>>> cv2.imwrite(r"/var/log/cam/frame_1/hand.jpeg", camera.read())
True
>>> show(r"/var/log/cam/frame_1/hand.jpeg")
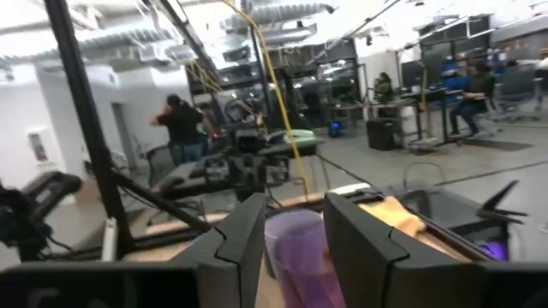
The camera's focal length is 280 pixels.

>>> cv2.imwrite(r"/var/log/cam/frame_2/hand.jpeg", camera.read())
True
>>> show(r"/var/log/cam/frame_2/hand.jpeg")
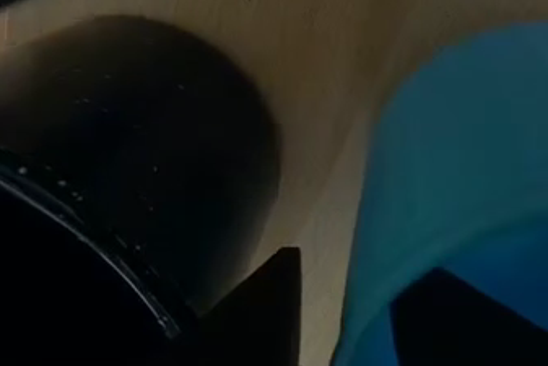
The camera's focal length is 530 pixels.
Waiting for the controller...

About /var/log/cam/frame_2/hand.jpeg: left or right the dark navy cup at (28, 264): left
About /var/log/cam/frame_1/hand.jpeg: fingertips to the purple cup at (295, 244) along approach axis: 137 millimetres
